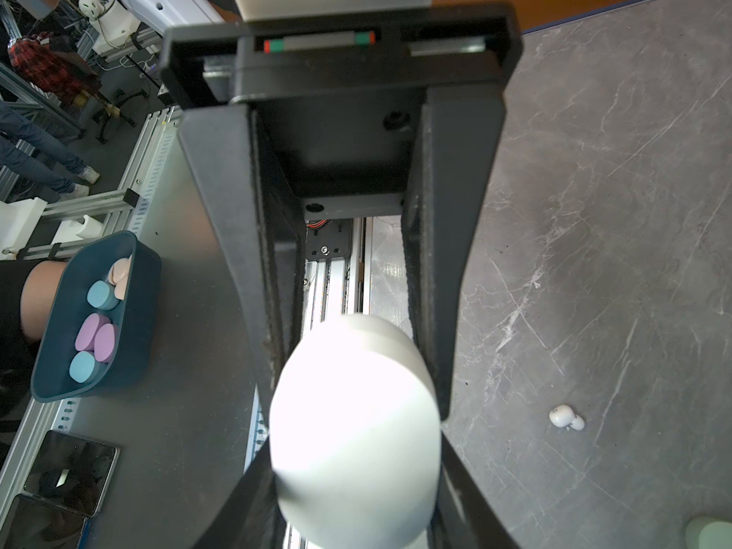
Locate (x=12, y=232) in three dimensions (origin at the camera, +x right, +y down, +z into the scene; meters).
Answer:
(-0.766, -0.086, 0.638)

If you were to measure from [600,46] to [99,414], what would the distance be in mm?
905

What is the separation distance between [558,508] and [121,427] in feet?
1.82

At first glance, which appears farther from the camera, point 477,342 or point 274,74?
point 477,342

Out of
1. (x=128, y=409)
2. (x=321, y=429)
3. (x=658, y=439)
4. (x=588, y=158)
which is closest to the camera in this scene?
(x=321, y=429)

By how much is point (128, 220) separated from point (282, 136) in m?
0.70

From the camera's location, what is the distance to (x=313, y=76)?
3.01 inches

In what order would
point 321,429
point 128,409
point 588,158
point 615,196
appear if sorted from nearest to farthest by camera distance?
point 321,429 < point 615,196 < point 588,158 < point 128,409

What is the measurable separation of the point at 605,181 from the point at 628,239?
75 millimetres

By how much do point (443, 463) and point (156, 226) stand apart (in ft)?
2.21

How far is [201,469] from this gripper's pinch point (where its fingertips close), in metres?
0.40

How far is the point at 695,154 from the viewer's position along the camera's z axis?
359mm

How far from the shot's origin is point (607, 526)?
0.895 feet

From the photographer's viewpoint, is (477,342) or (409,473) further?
(477,342)

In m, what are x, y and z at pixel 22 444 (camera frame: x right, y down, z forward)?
(-0.550, 0.255, 0.481)

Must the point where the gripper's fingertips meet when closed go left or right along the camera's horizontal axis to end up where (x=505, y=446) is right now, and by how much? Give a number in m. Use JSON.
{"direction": "right", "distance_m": 0.140}

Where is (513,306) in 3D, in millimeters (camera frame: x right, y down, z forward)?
(166, 33, 355)

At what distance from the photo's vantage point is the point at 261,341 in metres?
0.08

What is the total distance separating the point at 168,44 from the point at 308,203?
2.44 inches

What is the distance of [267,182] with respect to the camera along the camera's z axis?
8.5 cm

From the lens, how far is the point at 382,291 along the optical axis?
1.336 feet

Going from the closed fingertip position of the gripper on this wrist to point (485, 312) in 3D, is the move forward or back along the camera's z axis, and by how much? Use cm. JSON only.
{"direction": "forward", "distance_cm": 26.5}

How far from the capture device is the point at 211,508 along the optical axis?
37.0cm

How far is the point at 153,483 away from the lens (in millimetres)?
400

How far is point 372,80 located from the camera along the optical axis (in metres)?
0.07

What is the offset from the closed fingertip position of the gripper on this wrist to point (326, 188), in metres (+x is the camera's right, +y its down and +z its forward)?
(-0.012, -0.080, 0.024)

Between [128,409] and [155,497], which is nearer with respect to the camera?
[155,497]
